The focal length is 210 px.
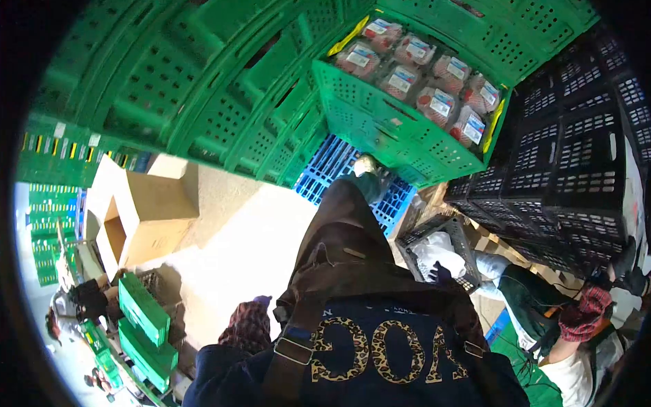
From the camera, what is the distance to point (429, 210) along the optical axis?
4.142 ft

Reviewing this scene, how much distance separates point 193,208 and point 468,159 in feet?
5.78

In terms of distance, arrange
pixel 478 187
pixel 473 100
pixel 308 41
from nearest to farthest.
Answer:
1. pixel 308 41
2. pixel 473 100
3. pixel 478 187

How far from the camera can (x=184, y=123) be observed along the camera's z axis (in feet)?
1.04

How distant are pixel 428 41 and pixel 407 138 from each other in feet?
1.32

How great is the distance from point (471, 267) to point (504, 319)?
1.02 metres

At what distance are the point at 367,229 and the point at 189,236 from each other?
1481 millimetres

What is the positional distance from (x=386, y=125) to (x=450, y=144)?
0.25 m

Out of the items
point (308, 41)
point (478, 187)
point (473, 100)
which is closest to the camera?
point (308, 41)

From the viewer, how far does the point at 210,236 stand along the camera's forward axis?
1413 mm

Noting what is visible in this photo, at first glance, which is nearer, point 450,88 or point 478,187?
point 450,88

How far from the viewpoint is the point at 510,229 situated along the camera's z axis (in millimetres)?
834

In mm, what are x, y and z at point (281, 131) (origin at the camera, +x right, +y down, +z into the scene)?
(-156, -255, 708)

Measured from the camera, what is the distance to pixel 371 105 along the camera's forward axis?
621 millimetres

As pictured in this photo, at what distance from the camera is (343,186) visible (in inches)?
25.08

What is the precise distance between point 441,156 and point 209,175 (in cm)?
152.4

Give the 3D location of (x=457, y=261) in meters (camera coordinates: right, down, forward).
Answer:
(0.831, 0.367, 1.118)

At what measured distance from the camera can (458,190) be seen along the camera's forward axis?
3.307ft

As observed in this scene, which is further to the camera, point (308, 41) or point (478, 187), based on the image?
point (478, 187)

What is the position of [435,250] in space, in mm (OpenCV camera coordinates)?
(675, 291, 1157)

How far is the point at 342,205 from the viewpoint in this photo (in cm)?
59.2

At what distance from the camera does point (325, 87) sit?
2.233 ft
